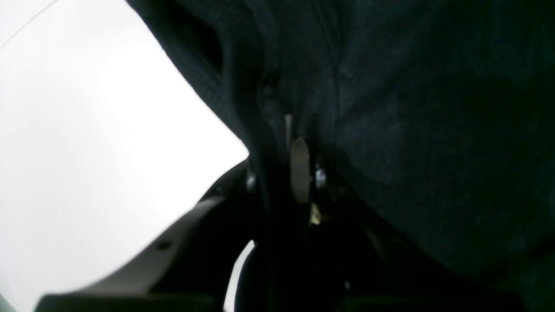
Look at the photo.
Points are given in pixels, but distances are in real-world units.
| d(the spot at (159, 274), the spot at (10, 231)) | 0.325 m |
| d(the spot at (200, 223), the spot at (297, 183)) | 0.041 m |
| the spot at (297, 183) distance to camera | 0.094 m |
| the spot at (200, 223) range from camera | 0.067 m |
| the spot at (10, 231) depth (from camera) | 0.240 m |
| the spot at (159, 274) depth (from camera) | 0.050 m |
